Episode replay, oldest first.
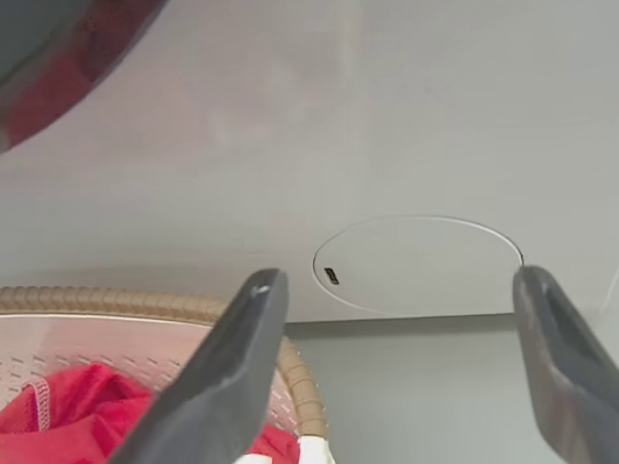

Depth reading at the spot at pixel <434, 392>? About 35.1cm.
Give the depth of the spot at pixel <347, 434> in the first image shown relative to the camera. About 35.2cm.
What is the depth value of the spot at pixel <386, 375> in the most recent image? About 36.7cm.
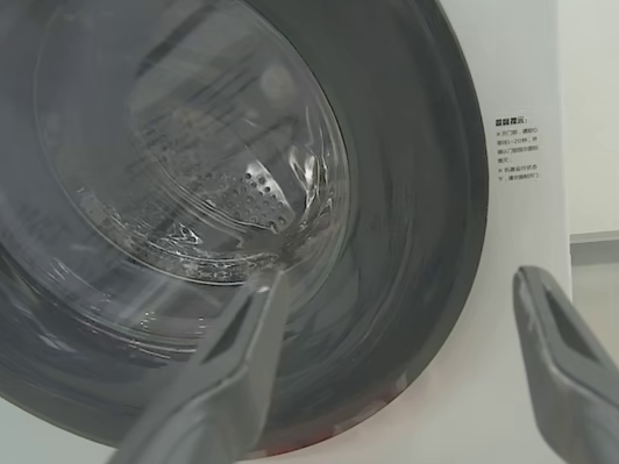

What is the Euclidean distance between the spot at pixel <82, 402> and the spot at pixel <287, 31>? About 36.1cm.
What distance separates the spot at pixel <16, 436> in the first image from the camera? About 29.4cm.
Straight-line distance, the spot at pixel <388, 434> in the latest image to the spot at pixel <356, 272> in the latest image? About 17.5cm.
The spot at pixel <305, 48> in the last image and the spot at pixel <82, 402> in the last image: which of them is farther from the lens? The spot at pixel <82, 402> in the last image.
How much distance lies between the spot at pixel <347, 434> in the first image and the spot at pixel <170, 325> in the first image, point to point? About 13.8cm.
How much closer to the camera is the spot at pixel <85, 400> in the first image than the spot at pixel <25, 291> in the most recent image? 23.6cm.
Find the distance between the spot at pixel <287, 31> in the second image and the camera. About 40.2cm.
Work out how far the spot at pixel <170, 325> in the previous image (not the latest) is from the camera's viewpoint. About 28.1cm.
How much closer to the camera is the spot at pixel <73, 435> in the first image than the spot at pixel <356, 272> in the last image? 17.0cm.
